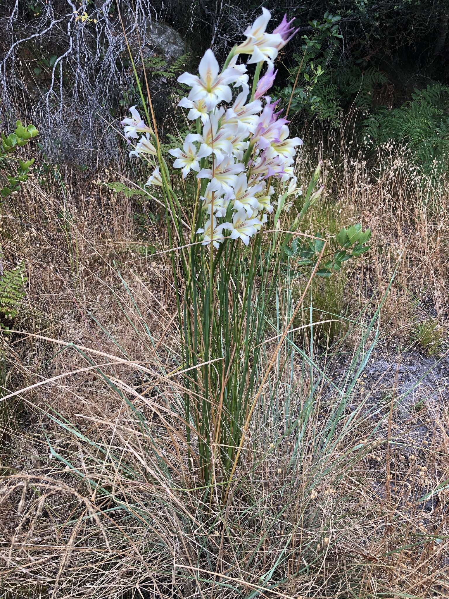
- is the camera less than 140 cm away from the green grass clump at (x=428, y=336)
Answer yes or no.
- no
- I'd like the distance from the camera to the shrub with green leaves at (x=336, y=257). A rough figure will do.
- 149 cm
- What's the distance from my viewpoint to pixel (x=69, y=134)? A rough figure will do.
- 235 cm
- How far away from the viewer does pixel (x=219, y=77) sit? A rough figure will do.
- 85 cm
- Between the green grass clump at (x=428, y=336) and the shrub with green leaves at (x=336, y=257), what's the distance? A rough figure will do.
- 45 cm
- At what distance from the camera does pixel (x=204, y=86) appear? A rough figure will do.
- 85 cm
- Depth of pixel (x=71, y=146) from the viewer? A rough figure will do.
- 237 cm
